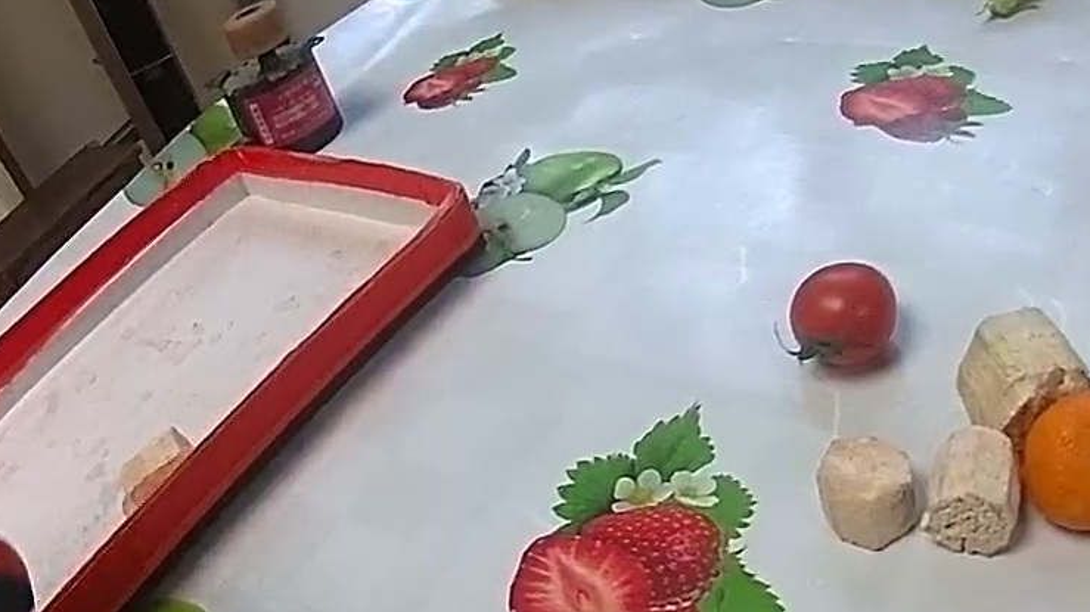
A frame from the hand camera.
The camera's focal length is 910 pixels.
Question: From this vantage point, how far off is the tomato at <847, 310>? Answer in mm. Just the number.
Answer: 256

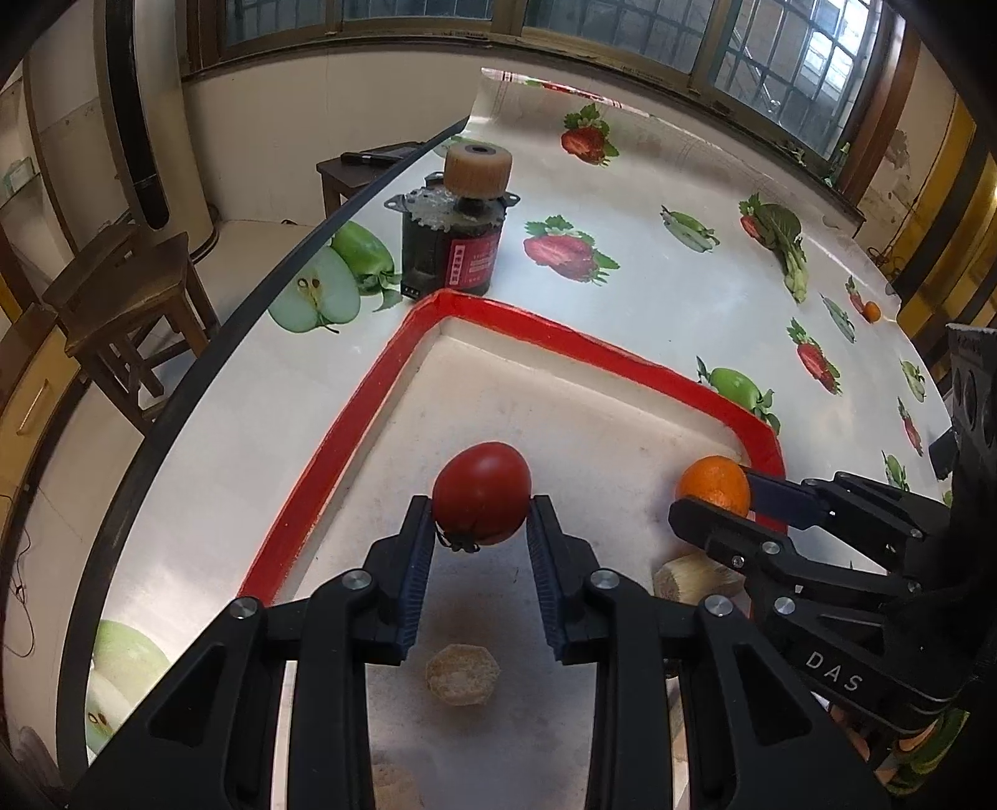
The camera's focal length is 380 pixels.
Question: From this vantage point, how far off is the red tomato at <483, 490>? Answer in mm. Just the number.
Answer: 105

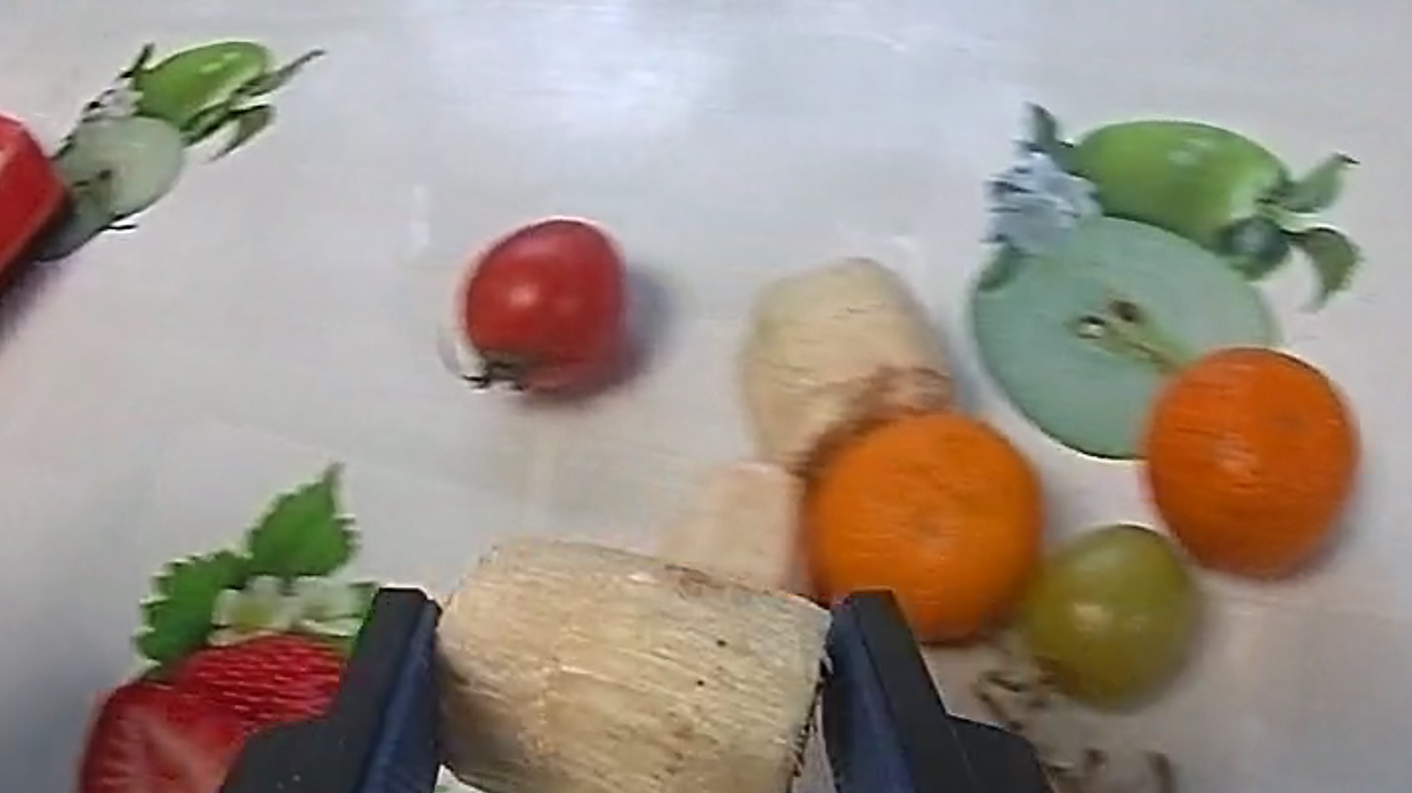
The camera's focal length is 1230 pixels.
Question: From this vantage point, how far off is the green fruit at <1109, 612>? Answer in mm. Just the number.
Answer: 163

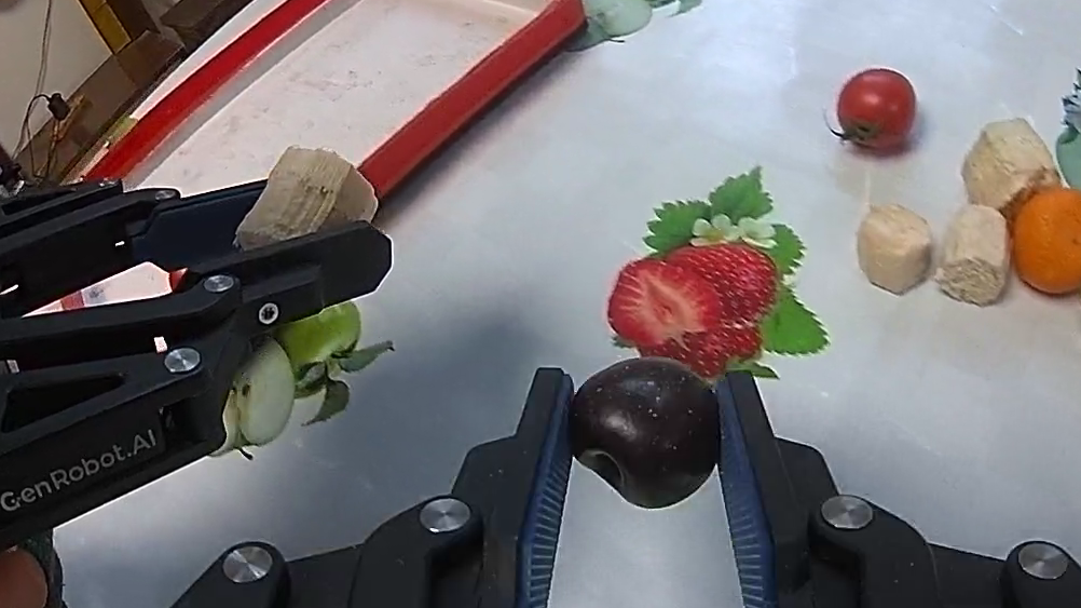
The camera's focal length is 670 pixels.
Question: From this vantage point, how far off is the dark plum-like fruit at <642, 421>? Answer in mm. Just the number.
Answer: 110

